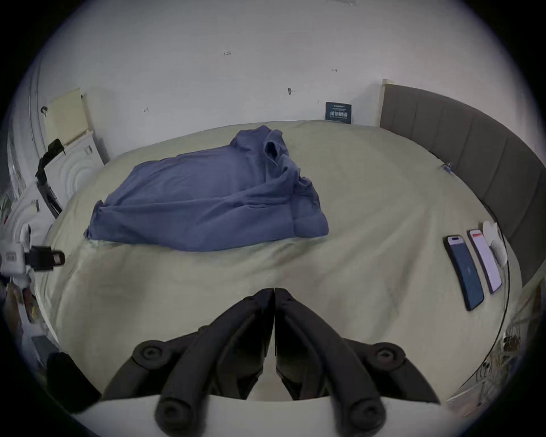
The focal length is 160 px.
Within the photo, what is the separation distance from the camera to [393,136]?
559 millimetres

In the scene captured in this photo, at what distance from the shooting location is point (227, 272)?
185 mm

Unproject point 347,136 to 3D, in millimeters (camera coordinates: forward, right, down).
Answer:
(536, 289, -323)

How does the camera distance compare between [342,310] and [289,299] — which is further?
[342,310]

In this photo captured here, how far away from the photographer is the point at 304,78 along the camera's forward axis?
690 millimetres

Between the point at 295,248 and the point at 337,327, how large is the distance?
0.360 ft

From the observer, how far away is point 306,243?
210 mm

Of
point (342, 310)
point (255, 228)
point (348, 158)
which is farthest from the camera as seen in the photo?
point (348, 158)

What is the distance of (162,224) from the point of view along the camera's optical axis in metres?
0.239

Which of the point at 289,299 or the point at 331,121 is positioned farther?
the point at 331,121

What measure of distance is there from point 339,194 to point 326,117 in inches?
33.36

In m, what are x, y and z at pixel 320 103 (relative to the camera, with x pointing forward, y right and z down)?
(0.794, 0.286, -0.699)

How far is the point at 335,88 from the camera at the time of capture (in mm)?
719

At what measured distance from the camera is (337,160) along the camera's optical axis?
374mm

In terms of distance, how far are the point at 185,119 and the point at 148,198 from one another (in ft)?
2.744

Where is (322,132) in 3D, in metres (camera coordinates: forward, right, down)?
(0.569, 0.196, -0.346)

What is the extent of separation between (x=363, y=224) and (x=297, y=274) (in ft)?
0.440

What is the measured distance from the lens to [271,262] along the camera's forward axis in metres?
0.193

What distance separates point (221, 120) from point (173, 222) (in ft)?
2.885

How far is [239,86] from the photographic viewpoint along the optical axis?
2.357ft

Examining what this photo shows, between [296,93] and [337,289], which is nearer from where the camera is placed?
[337,289]

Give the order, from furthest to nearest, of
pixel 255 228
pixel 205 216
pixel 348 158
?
1. pixel 348 158
2. pixel 205 216
3. pixel 255 228

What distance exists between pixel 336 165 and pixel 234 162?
24.6 centimetres
